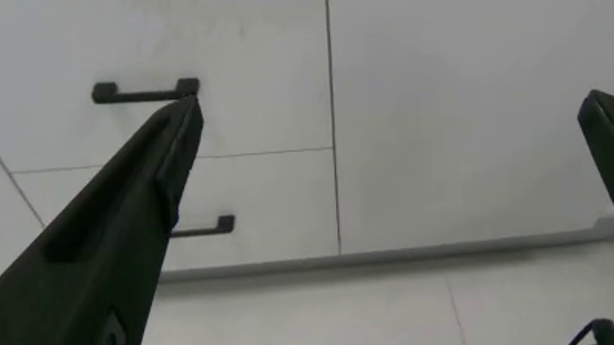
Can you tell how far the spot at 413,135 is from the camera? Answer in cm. 58.0
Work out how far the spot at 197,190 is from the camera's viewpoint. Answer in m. 0.625
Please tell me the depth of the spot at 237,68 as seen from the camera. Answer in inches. 19.9
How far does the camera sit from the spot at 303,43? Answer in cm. 48.9
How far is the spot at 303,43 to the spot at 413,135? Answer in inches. 7.0
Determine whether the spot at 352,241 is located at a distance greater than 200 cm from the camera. no
